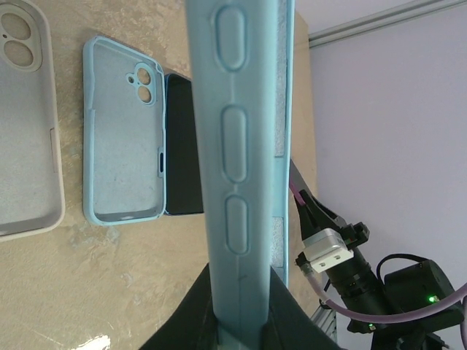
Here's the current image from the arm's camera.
The phone case @ (124, 186) is the goal: which vertical direction on screen gets the light-blue silicone case @ (242, 38) there?
Answer: down
Tell me whether the light-blue silicone case @ (242, 38) is left or right of the phone case @ (124, 186) in the image.
Answer: right
Answer farther or closer: relative to the camera, which way must the phone case @ (124, 186) move to reach the light-blue silicone case @ (242, 38)?
Answer: closer
